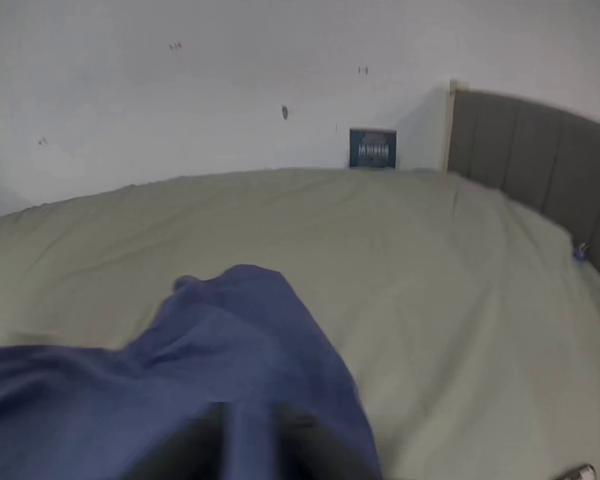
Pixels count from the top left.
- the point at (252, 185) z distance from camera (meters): 0.725
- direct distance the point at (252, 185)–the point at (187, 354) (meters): 0.562
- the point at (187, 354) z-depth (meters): 0.219
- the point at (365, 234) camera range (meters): 0.467
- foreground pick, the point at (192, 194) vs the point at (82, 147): point at (192, 194)
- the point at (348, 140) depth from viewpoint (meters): 0.971
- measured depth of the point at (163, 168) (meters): 0.929
